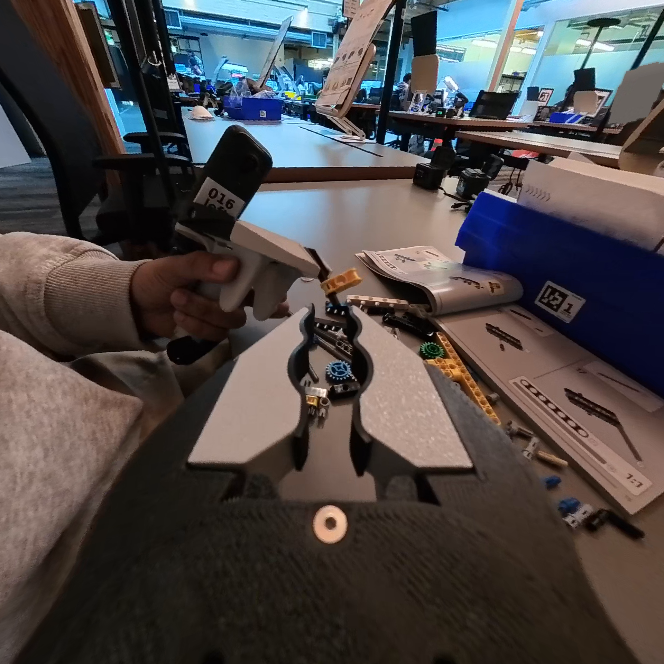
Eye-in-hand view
Input: What's the z-distance of the open instruction booklet at (x=538, y=388) from the camera?
Output: 23.2 cm.
Input: How long would a straight line from the blue bin at (x=556, y=258) to the point at (x=96, y=361) be?
Output: 45.1 cm.
Input: Report the depth value at the blue gear at (x=338, y=370).
Output: 23.1 cm.
Input: Estimate, in the real 3D scene, the distance from the blue gear at (x=338, y=370) to the open instruction booklet at (x=538, y=388).
Output: 16.8 cm.
Input: Would you say the blue bin at (x=556, y=258) or the point at (x=106, y=48) is farther from the camera?
Output: The point at (x=106, y=48).
